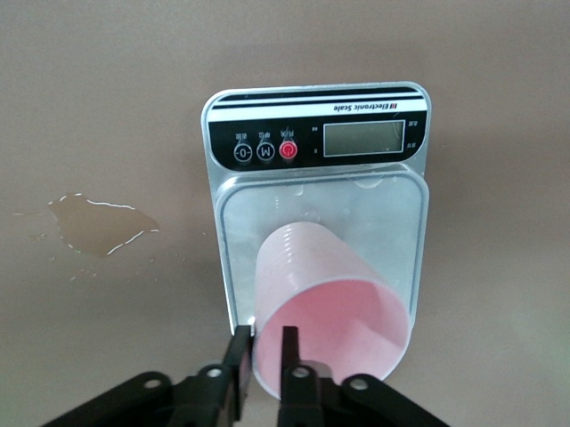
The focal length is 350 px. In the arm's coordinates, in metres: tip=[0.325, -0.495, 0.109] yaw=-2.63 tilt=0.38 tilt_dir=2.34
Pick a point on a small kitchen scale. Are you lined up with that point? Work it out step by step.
Small kitchen scale: at (316, 134)
Going straight down, the gripper lands at: (265, 343)
Offset right in the image ≈ 0.041 m
Offset up in the image ≈ 0.078 m
Image right, in the arm's axes = (cos(yaw), sin(yaw)) = (cos(-2.63), sin(-2.63)) = (-0.872, -0.490)
Image up, in the arm's axes = (-sin(yaw), cos(yaw)) = (0.490, -0.872)
Move = offset right · image right + offset up · image up = 0.041 · (-0.872, -0.490) + 0.078 · (0.490, -0.872) = (0.002, -0.088) m
Goal = tip + move = (0.325, -0.495) + (0.002, -0.088) = (0.327, -0.583) m
Length of the move = √(0.002² + (-0.088)²) = 0.088 m
Lined up (within 0.02 m)? 0.088 ≥ 0.02, so no
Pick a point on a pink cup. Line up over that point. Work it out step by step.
Pink cup: at (324, 307)
Going straight down, the gripper lands at: (265, 343)
Offset right in the image ≈ 0.037 m
Offset up in the image ≈ -0.014 m (as if seen from straight overhead; perspective puts the point's pixel above the landing spot)
Image right, in the arm's axes = (cos(yaw), sin(yaw)) = (cos(-2.63), sin(-2.63)) = (-0.872, -0.490)
Image up, in the arm's axes = (-sin(yaw), cos(yaw)) = (0.490, -0.872)
Move = offset right · image right + offset up · image up = 0.037 · (-0.872, -0.490) + (-0.014) · (0.490, -0.872) = (-0.039, -0.006) m
Goal = tip + move = (0.325, -0.495) + (-0.039, -0.006) = (0.286, -0.501) m
Length of the move = √((-0.039)² + (-0.006)²) = 0.039 m
Lined up before the move (within 0.02 m)? 0.039 ≥ 0.02, so no
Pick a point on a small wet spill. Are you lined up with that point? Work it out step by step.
Small wet spill: at (93, 222)
Going straight down, the gripper lands at: (265, 343)
Offset right in the image ≈ -0.120 m
Offset up in the image ≈ 0.017 m
Image right, in the arm's axes = (cos(yaw), sin(yaw)) = (cos(-2.63), sin(-2.63)) = (-0.872, -0.490)
Image up, in the arm's axes = (-sin(yaw), cos(yaw)) = (0.490, -0.872)
Move = offset right · image right + offset up · image up = -0.120 · (-0.872, -0.490) + 0.017 · (0.490, -0.872) = (0.113, 0.044) m
Goal = tip + move = (0.325, -0.495) + (0.113, 0.044) = (0.438, -0.451) m
Length of the move = √(0.113² + 0.044²) = 0.121 m
Lined up (within 0.02 m)? 0.121 ≥ 0.02, so no
